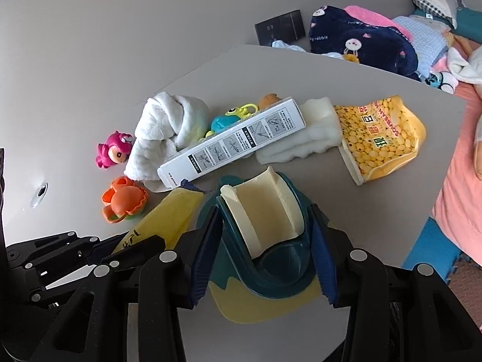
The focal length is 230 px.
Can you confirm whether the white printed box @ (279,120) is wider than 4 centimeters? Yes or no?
no

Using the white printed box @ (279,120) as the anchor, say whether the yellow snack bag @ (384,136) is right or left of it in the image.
right

